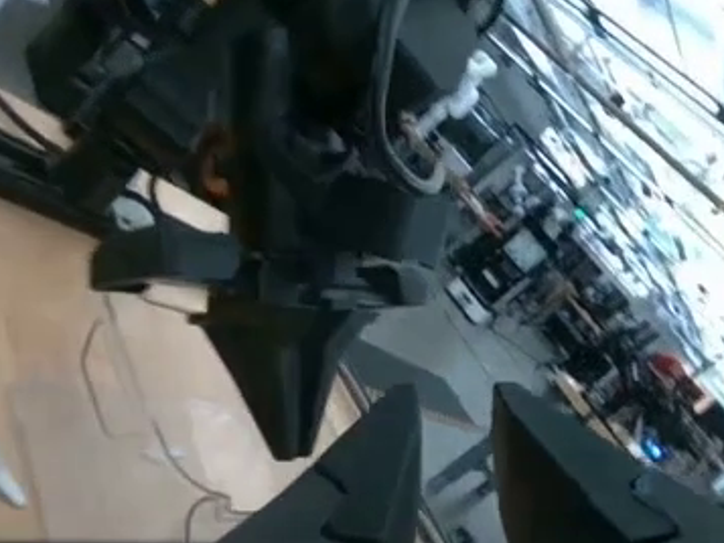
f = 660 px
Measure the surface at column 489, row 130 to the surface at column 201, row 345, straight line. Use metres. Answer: Straight line: 5.055 metres.
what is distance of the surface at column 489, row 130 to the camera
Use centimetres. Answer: It's roughly 538.2 centimetres from the lens.
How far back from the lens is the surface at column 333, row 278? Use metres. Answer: Estimated at 0.317 metres.
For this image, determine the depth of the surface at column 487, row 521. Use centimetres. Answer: Roughly 313.7 centimetres.
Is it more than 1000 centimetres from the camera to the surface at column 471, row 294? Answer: no
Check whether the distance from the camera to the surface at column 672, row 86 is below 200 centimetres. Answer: no
